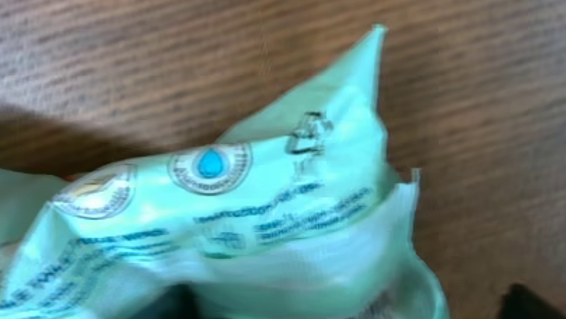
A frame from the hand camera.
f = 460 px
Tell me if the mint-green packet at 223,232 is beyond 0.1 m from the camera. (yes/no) no
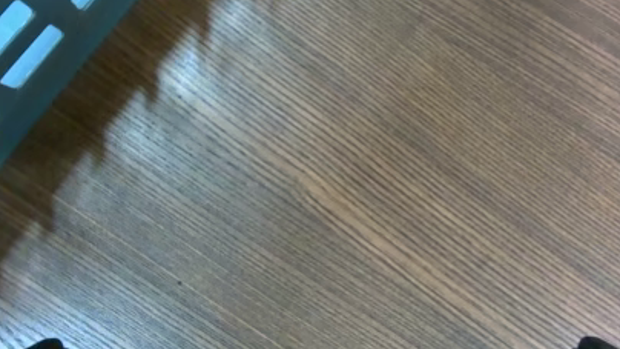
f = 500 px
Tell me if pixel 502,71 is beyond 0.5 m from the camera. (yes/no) no
